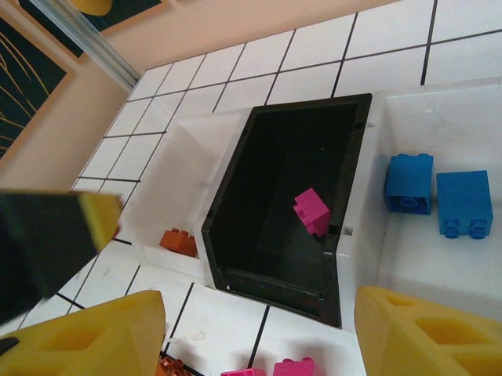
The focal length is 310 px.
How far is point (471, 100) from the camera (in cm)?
21.7
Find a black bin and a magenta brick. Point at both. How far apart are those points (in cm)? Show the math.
Black bin: at (295, 146), depth ≈ 34.0 cm
Magenta brick: at (311, 209), depth ≈ 27.7 cm
Offset in the image plane ≈ 6.5 cm
Depth offset = 34.0 − 27.7 = 6.3 cm
Straight-line distance = √(offset in the image plane² + depth offset²) = √(6.5² + 6.3²) = 9.1 cm
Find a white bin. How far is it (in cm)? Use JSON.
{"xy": [166, 201], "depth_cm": 37.6}
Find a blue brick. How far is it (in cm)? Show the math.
Location: (464, 201)
Edges: (462, 172), (466, 234)
Size in the image = √((466 − 462)² + (234 − 172)²) = 62 px
Physical size ≈ 4.6 cm
Depth = focal length × physical size / size in the image = 310 × 4.6 / 62 = 23.0 cm
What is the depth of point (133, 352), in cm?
7.2
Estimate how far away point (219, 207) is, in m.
0.274
